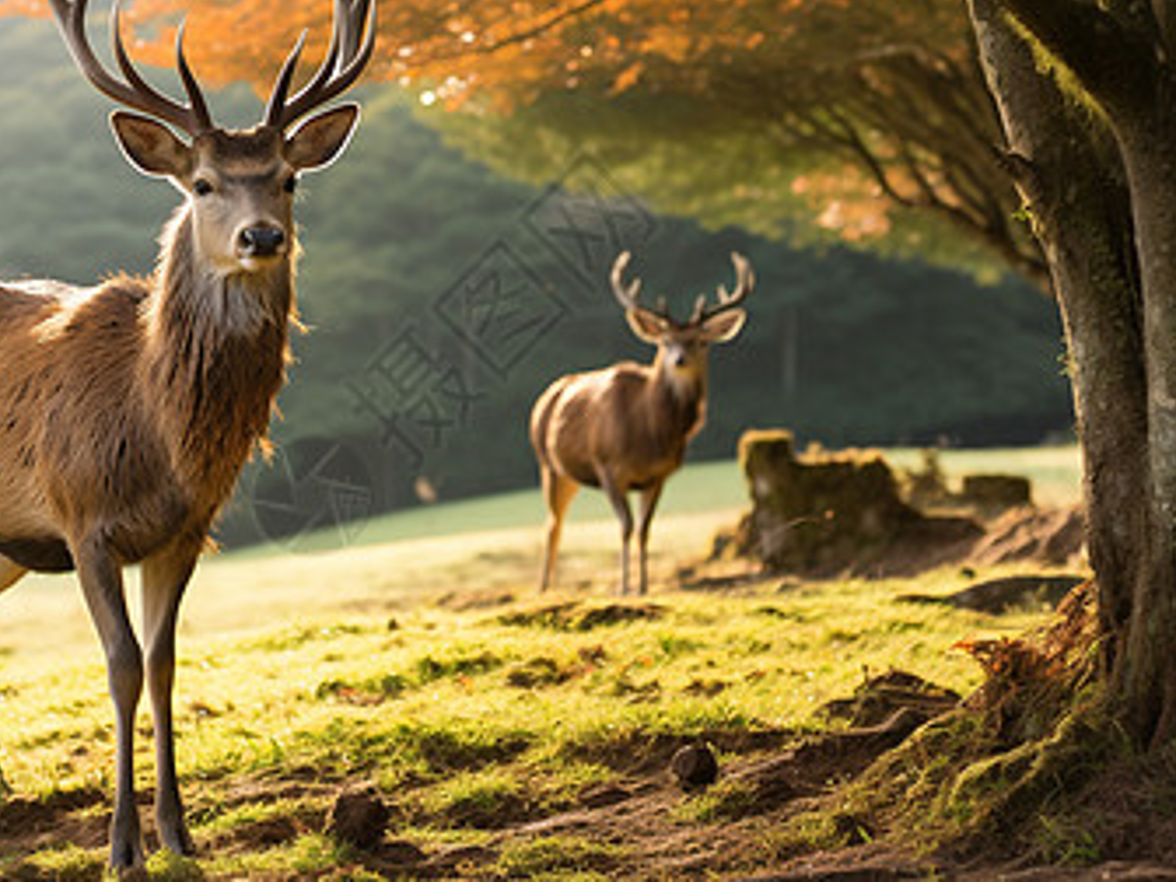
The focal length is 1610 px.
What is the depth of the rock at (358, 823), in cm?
448.0
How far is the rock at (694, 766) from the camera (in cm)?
492.6
